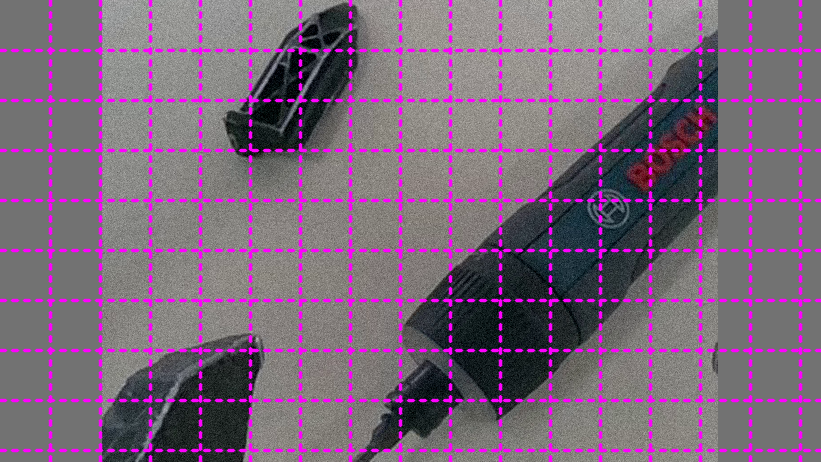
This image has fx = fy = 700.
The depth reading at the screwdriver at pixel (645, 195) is 7 inches.
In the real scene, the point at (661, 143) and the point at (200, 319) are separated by 6 inches, point to point.
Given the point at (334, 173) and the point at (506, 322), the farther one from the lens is the point at (334, 173).
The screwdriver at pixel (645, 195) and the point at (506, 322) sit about 2 inches from each other.
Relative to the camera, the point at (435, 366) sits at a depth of 7 inches.
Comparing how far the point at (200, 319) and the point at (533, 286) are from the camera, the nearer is the point at (533, 286).
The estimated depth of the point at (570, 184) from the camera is 7 inches.
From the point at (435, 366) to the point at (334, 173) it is 3 inches.
